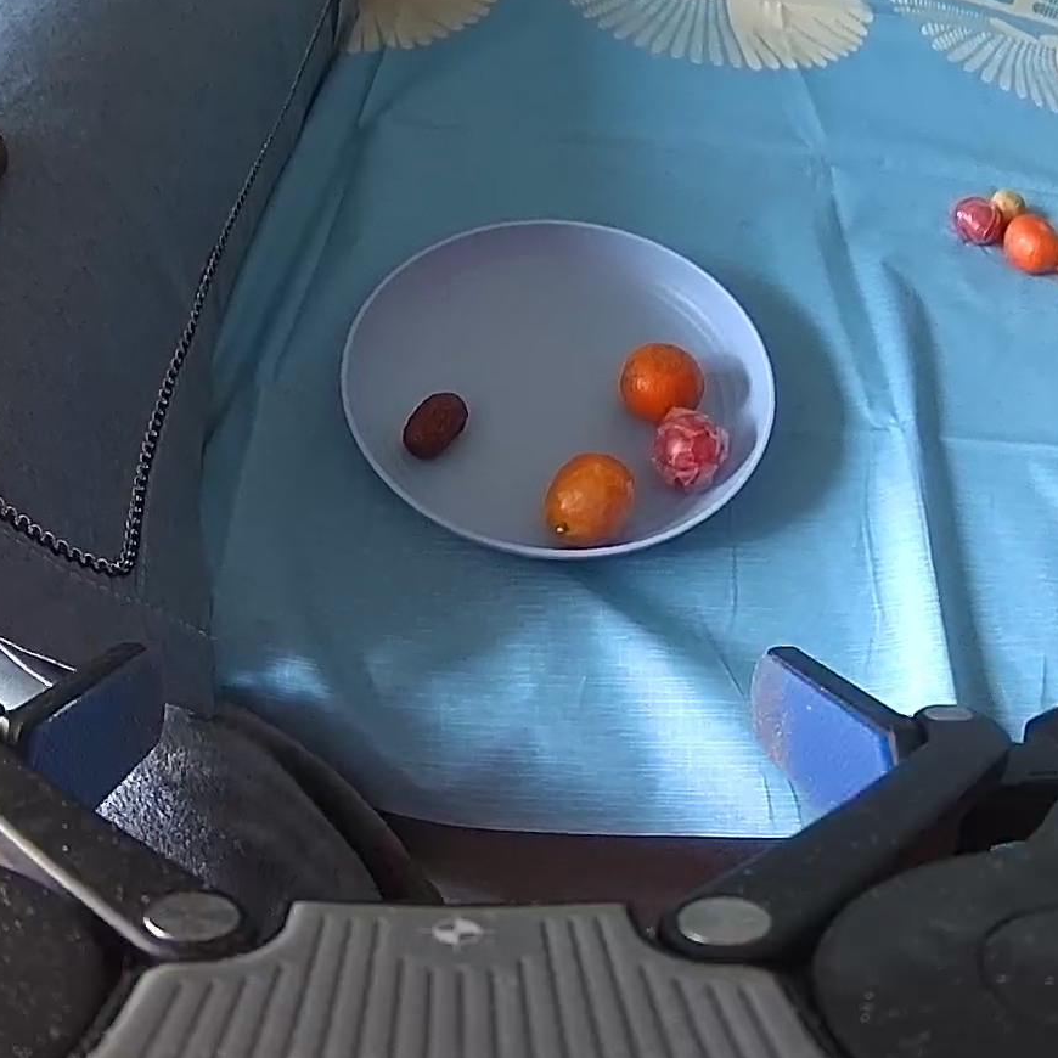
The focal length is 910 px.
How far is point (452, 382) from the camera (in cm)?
42.1
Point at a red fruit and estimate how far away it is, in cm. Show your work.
Location: (688, 449)
Opposite edges: (669, 483), (706, 416)
Size in pixels = √((706 − 669)² + (483 − 416)²) = 77 px
Physical size ≈ 3.3 cm
Depth = focal length × physical size ÷ size in pixels = 910 × 3.3 ÷ 77 = 39.0 cm
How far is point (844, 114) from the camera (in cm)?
55.8
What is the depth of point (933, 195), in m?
0.508
